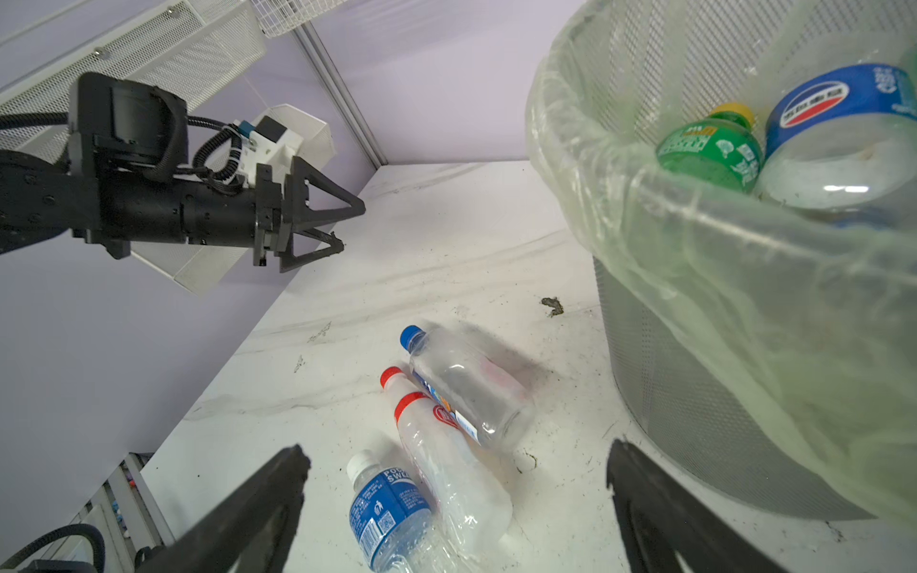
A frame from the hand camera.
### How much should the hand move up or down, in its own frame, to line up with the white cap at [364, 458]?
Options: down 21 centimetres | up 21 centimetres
down 21 centimetres

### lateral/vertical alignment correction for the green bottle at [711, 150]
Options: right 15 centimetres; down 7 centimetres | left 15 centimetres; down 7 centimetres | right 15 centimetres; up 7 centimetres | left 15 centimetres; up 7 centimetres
right 15 centimetres; up 7 centimetres

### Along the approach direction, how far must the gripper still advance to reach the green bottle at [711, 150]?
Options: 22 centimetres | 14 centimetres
14 centimetres

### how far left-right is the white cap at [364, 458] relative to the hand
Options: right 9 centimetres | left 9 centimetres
left 9 centimetres

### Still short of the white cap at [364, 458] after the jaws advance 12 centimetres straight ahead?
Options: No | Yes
Yes

